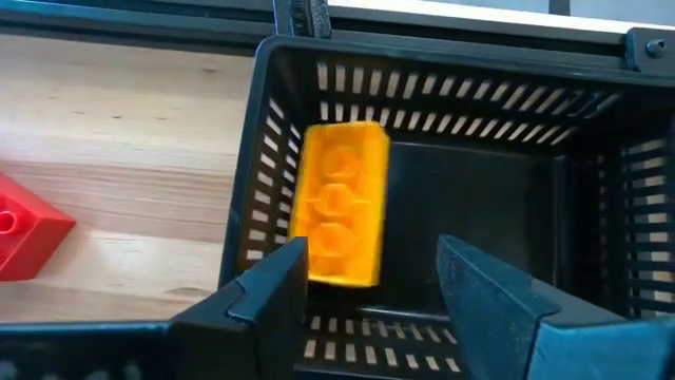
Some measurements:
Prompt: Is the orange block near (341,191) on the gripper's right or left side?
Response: Left

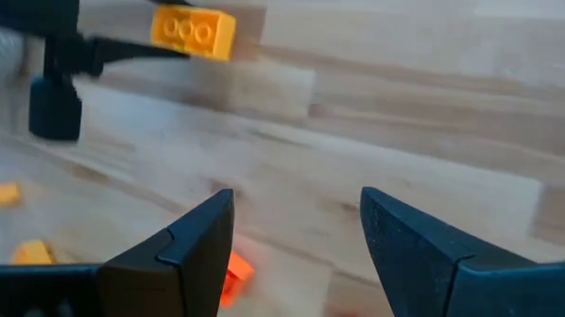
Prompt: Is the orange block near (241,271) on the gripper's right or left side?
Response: Left

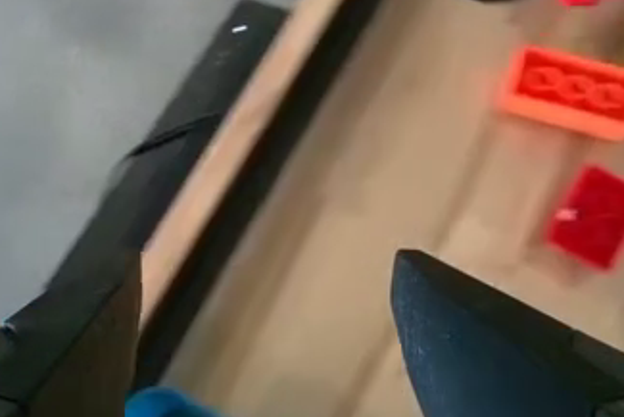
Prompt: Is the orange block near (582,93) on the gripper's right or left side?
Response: Right

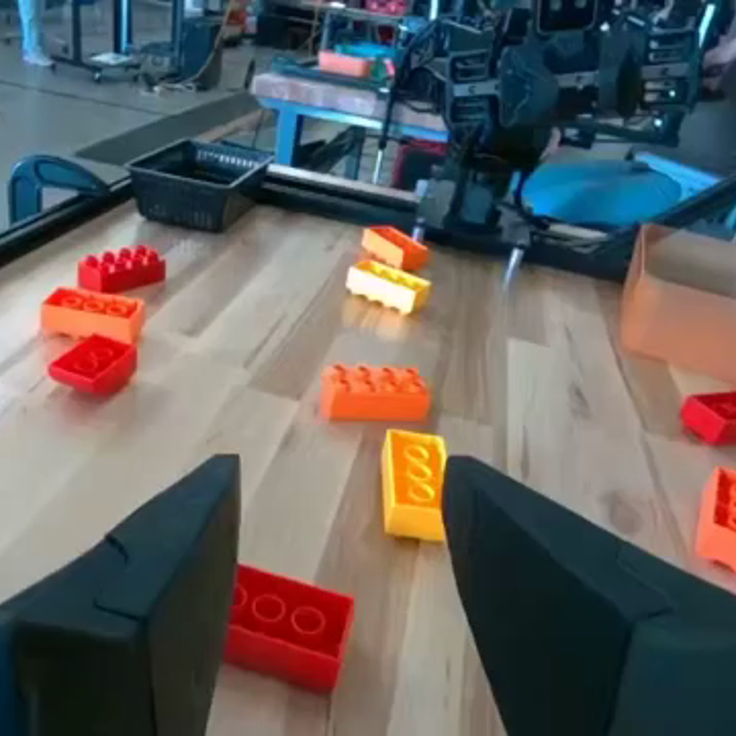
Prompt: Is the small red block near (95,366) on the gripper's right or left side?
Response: Left

